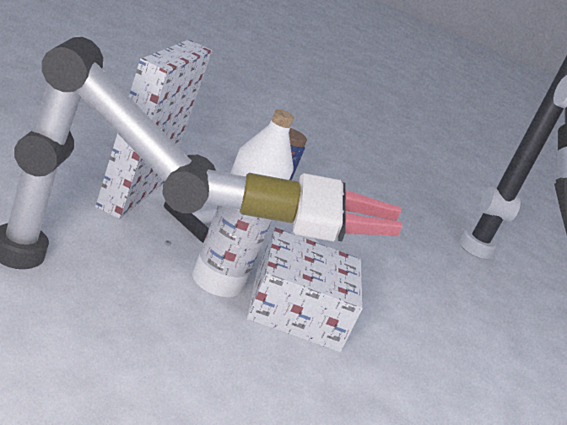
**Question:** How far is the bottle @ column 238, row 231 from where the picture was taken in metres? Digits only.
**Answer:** 1.20

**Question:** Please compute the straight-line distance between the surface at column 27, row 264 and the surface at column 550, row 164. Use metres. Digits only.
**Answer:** 2.08

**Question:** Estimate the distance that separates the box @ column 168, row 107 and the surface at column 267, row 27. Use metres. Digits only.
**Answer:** 1.67

